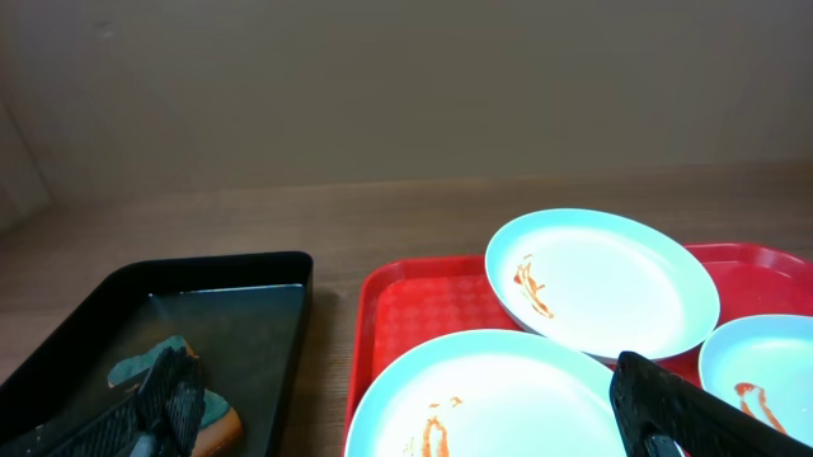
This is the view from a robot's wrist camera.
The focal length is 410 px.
| Euclidean distance to the tray at pixel x=230, y=300 from fingertips | 13.1 inches |
